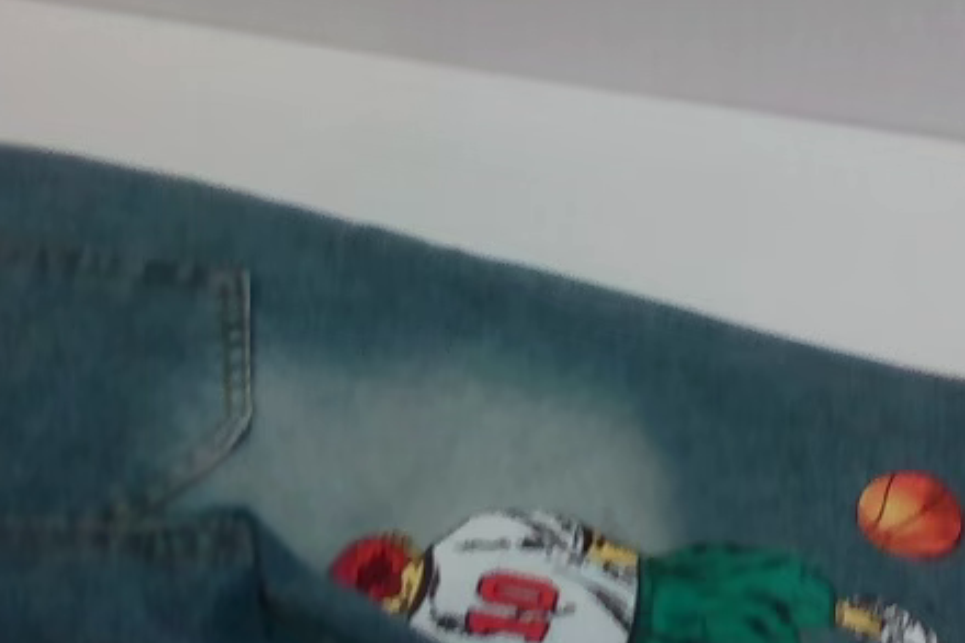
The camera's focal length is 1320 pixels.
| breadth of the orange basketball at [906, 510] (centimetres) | 2.6 |
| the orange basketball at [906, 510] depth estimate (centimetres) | 35.2 |
